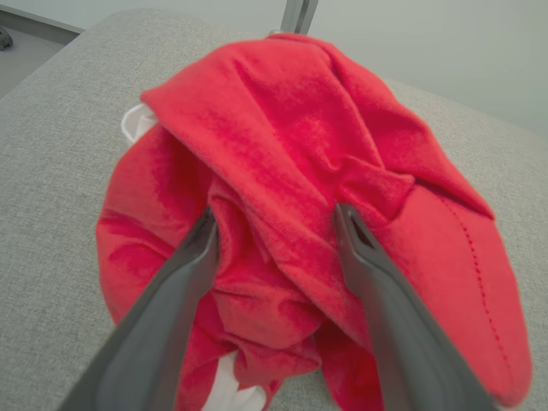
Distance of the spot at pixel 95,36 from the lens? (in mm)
288mm
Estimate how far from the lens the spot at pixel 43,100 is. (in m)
0.223m
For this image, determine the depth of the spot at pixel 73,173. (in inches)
7.4in
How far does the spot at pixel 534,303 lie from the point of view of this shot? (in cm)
21.1cm
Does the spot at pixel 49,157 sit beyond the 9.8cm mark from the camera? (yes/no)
yes
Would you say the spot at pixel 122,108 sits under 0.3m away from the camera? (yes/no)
yes
